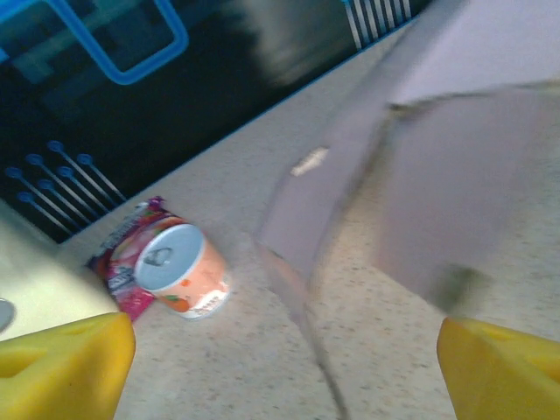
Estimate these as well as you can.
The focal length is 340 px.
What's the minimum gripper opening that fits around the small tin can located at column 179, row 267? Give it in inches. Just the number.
2.7

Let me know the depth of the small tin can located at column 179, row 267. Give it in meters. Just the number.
0.310

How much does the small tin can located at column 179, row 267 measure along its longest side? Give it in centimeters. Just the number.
9.6

